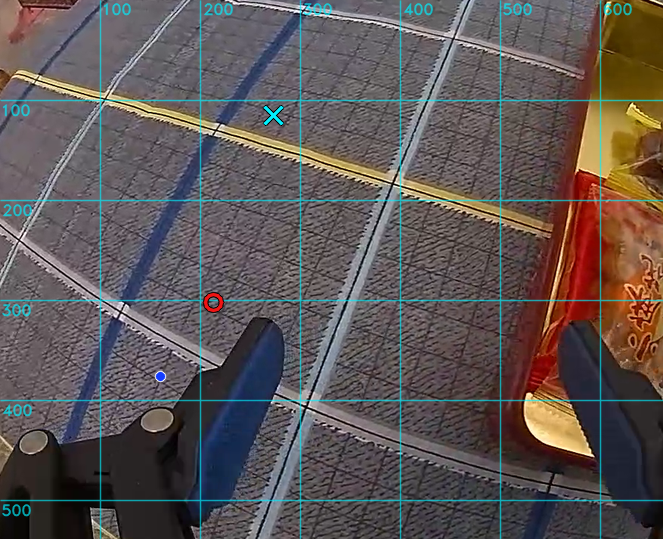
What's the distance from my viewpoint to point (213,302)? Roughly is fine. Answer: 21 centimetres.
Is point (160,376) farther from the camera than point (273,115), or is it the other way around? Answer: Point (273,115).
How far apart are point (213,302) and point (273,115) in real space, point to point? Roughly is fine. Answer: 11 centimetres.
